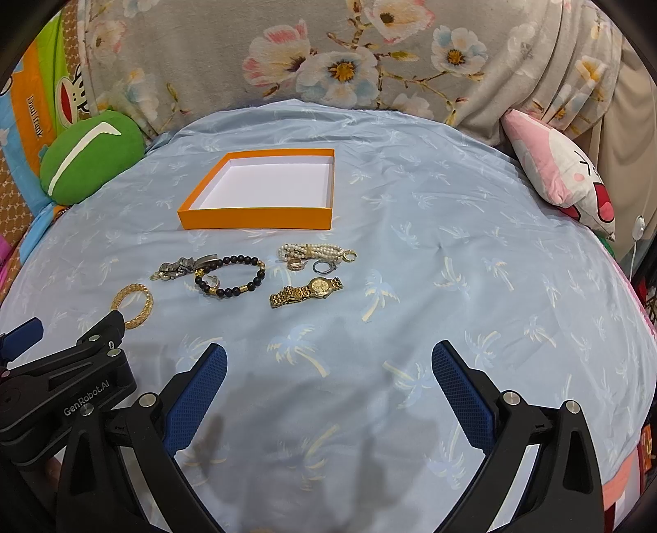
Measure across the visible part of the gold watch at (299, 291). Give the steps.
Actual size: about 7.1 cm
Opposite edges: (269, 298), (342, 283)
Apparent size = sqrt((342 - 269)^2 + (298 - 283)^2) = 75 px
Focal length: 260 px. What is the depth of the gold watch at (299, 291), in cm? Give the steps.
Depth = focal length * actual size / apparent size = 260 * 7.1 / 75 = 24.6 cm
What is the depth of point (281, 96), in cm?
55.2
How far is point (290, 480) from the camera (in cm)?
12.8
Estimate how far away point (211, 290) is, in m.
0.23
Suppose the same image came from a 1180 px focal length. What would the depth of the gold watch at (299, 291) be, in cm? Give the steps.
Depth = focal length * actual size / apparent size = 1180 * 7.1 / 75 = 111.7 cm
